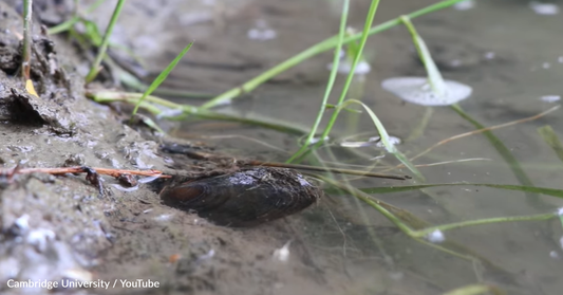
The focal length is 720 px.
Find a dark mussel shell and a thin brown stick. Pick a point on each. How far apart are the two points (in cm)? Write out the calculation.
Dark mussel shell: pixel (245, 197), depth ≈ 33.0 cm
Thin brown stick: pixel (479, 131), depth ≈ 41.6 cm
Difference across the image ≈ 13.4 cm
Depth difference = 41.6 - 33.0 = 8.6 cm
Total distance = √(difference across the image² + depth difference²) = √(13.4² + 8.6²) = 15.9 cm
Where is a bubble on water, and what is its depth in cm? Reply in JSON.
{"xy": [426, 91], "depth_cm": 47.8}
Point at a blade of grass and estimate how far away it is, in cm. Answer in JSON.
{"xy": [189, 110], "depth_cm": 45.0}
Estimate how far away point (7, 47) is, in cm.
39.8
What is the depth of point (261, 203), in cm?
33.0
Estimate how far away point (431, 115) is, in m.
0.447
